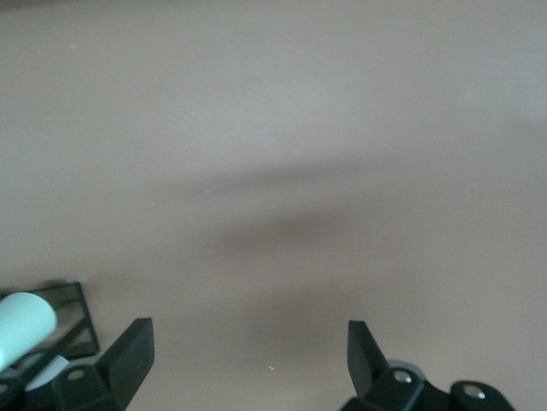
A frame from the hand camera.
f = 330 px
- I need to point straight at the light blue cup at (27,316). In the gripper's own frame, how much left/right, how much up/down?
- Left by 12.3 inches / down by 4.5 inches.
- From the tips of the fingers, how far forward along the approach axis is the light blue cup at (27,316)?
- 10.2 inches.
